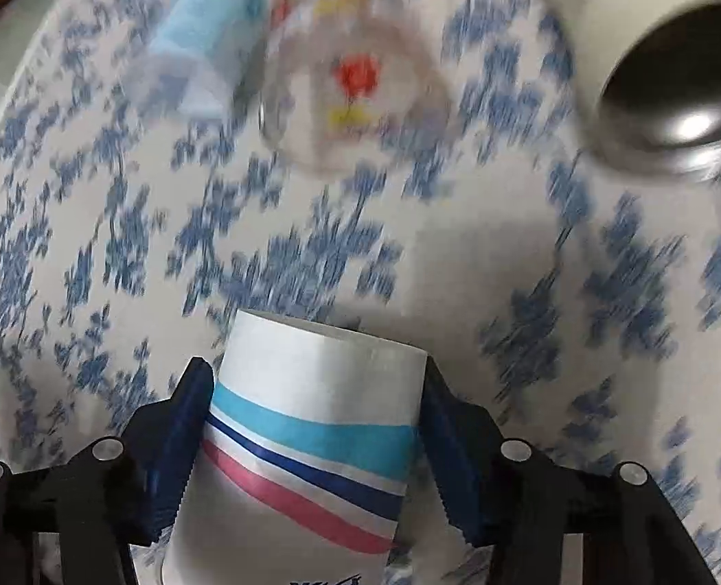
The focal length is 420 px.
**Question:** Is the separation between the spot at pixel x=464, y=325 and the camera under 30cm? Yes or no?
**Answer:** yes

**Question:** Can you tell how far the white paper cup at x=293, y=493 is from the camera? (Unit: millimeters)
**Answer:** ~78mm

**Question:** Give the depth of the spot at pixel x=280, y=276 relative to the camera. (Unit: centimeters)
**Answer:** ~17.0cm

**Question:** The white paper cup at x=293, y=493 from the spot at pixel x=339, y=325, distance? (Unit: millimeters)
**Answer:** ~85mm

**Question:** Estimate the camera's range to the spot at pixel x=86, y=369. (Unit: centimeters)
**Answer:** ~19.1cm

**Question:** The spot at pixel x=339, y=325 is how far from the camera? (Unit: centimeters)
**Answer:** ~15.8cm

